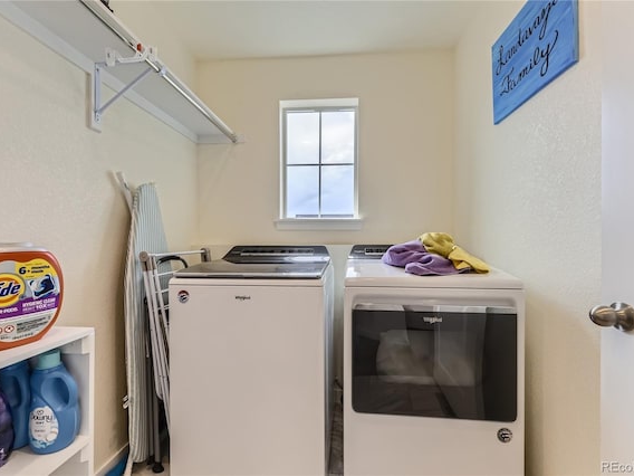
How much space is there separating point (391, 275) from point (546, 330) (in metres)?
0.57

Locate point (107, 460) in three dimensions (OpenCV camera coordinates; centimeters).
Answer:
(-91, 97, 141)

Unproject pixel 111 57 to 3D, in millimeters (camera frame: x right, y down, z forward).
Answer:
(-744, -652, 1174)

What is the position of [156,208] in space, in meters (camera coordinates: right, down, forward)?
(-0.82, -0.15, 1.67)

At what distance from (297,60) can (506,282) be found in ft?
6.48

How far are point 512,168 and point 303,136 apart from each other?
4.84 feet

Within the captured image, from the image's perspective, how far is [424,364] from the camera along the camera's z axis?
1256 mm

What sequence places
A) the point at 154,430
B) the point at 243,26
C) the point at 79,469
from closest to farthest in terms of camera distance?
the point at 79,469 < the point at 154,430 < the point at 243,26

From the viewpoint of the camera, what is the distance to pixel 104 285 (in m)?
1.39

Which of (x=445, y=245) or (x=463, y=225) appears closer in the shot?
(x=445, y=245)

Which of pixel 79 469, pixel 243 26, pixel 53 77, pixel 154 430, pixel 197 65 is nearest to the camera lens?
pixel 79 469

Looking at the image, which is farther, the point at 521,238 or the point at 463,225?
the point at 463,225

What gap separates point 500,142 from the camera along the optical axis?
153 centimetres

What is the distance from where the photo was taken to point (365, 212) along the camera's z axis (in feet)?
7.55

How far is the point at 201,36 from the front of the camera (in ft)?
6.75

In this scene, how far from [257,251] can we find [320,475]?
4.30ft

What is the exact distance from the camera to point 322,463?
130 centimetres

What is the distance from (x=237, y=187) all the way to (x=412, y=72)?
1.46 m

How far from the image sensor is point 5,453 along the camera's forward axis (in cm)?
78

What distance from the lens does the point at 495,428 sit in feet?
3.93

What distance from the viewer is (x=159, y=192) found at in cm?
185

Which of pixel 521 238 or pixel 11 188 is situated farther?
pixel 521 238

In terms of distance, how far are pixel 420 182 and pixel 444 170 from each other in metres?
0.18
